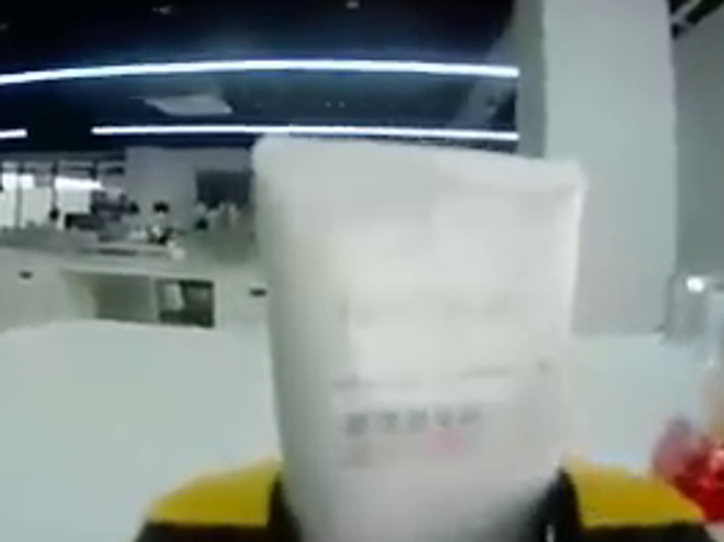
Could you tell me how far apart the point at <317, 491> and the white tube near <417, 480> really are?
0.6 inches.
What's the spatial distance between the point at <301, 26> and the point at <494, 485>?
A) 178.3 inches B) 329.8 inches C) 610.0 inches
A) 178.3 inches
Which is farther out, the point at <334, 309> or the point at <700, 100>?
A) the point at <700, 100> B) the point at <334, 309>
A) the point at <700, 100>
Next: the point at <356, 191> or the point at <188, 34>, which is closer to the camera?
A) the point at <356, 191> B) the point at <188, 34>
A) the point at <356, 191>
For this photo, is the point at <301, 26> or the white tube near <417, 480> closer to the camera?
A) the white tube near <417, 480> B) the point at <301, 26>
A) the white tube near <417, 480>
Less than 2 inches between the lens and the point at <494, 485>?
A) Yes B) No
B) No
